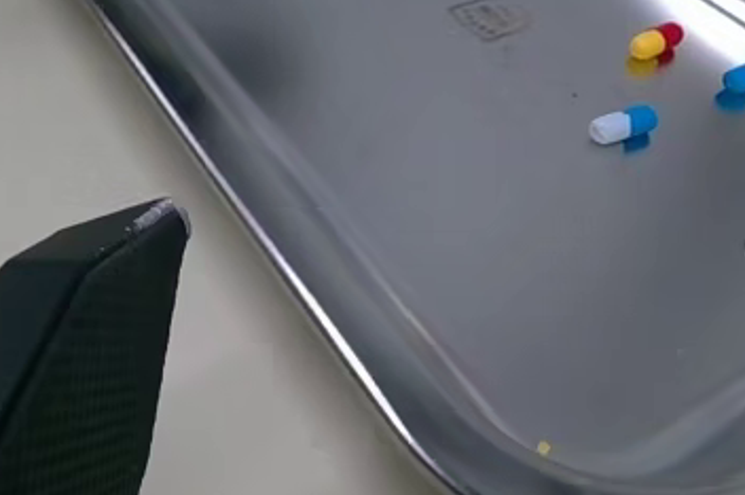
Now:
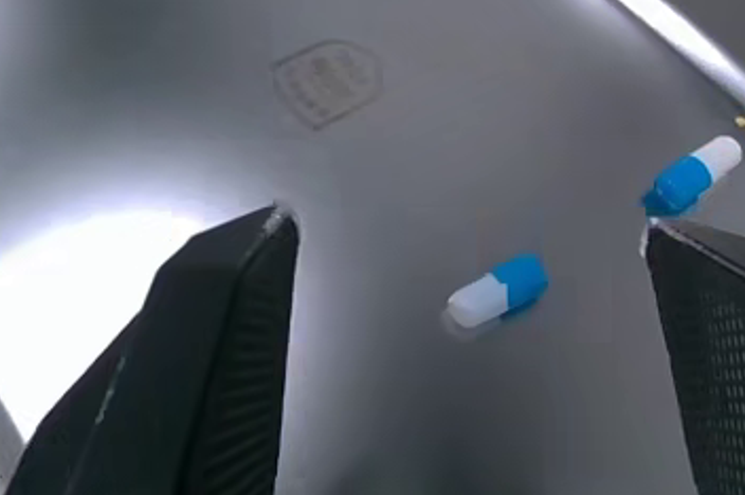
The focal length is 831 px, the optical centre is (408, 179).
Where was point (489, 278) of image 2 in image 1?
[618, 113]
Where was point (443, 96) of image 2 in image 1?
[572, 28]
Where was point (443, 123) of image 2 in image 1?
[574, 42]
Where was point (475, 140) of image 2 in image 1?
[596, 51]
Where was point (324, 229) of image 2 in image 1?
[500, 87]
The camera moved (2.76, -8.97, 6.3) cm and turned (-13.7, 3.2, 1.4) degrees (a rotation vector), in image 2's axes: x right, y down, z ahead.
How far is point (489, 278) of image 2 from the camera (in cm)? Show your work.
Same point in image 1: (618, 113)
Lens distortion: small
With the camera's turn undone = (618, 113) rotated by (13.7, -3.2, -1.4) degrees = (574, -98)
Parallax in y = -98 − 278 = -376 px
Pixels from centre = -98 − 179 = -277 px
Depth = (focal length × move down − pixels from centre × move ahead) / parallax = (831 × (-8.97) − (-277) × 6.3) / (-376) = (-7454.07 − (-1745.1)) / (-376) = -5708.97 / (-376) = 15.2 cm
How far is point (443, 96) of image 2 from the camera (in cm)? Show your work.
Same point in image 1: (572, 28)
Lens distortion: small
With the camera's turn undone = (572, 28) rotated by (13.7, -3.2, -1.4) degrees = (528, -192)
Parallax in y = -192 − 96 = -288 px
Pixels from centre = -192 − 179 = -371 px
Depth = (focal length × move down − pixels from centre × move ahead) / parallax = (831 × (-8.97) − (-371) × 6.3) / (-288) = (-7454.07 − (-2337.3)) / (-288) = -5116.77 / (-288) = 17.8 cm
